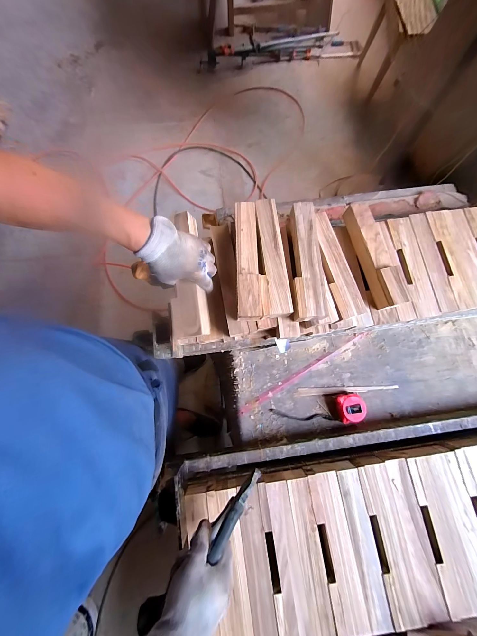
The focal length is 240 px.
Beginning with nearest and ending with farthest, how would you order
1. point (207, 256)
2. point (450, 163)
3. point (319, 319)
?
point (207, 256), point (319, 319), point (450, 163)

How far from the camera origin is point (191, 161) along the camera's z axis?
155.7 cm

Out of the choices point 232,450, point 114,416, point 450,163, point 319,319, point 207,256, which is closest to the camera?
point 114,416

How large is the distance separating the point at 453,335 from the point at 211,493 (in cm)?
68.7

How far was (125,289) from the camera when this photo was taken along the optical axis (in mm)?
1449

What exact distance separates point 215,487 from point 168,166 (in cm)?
178.2

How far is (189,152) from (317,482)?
1.86 meters

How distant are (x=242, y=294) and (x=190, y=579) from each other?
1.364 ft

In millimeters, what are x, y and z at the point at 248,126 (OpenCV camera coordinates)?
(70, -1342, 1627)

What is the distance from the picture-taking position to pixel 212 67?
1.69 m

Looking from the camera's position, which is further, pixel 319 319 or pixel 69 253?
pixel 69 253

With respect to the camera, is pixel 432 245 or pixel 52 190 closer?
pixel 52 190

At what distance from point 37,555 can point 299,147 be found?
2059 mm

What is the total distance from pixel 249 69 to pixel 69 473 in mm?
2458

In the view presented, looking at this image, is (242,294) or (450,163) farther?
(450,163)

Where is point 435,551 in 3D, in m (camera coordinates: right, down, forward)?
(0.359, 0.422, 0.480)

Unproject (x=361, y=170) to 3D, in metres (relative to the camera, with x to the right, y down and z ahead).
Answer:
(0.776, -0.947, 1.510)

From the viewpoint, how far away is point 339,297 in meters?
0.52

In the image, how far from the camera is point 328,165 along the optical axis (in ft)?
5.17

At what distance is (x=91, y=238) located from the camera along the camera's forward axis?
1421 mm

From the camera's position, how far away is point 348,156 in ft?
5.02

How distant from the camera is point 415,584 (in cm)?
46.3

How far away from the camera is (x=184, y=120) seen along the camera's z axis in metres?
1.64
